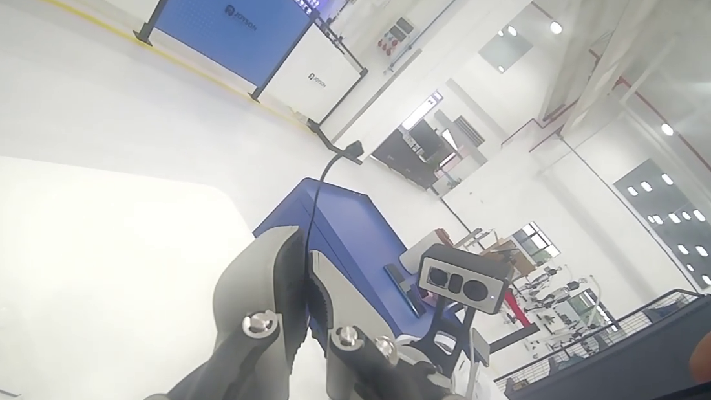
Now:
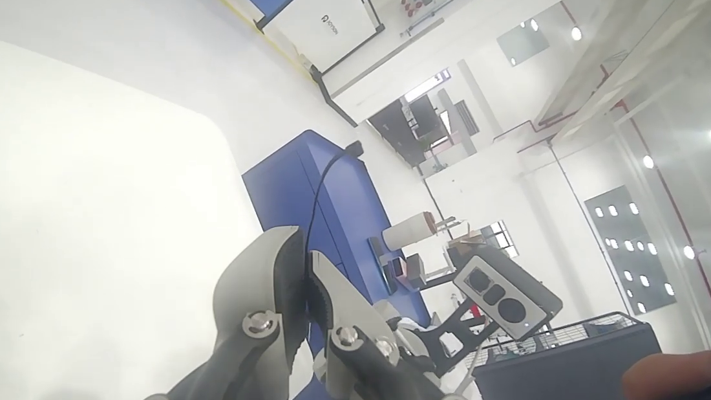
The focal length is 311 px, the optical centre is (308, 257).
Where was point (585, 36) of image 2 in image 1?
[565, 27]
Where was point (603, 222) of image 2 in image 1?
[639, 200]
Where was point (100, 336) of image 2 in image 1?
[135, 399]
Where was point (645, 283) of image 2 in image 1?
[703, 253]
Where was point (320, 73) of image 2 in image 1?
[317, 124]
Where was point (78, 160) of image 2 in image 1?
[103, 246]
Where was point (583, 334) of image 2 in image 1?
[645, 322]
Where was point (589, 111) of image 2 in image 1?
[590, 96]
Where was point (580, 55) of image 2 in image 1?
[566, 46]
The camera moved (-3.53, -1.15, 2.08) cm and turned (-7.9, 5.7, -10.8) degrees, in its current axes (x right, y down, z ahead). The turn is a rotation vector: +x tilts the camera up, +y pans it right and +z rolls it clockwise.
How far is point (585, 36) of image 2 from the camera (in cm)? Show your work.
In image 1: (565, 27)
Lens distortion: too large to triangulate
Depth ≈ 446.3 cm
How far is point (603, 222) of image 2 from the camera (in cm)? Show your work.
In image 1: (639, 200)
Lens distortion: too large to triangulate
Depth ≈ 552.5 cm
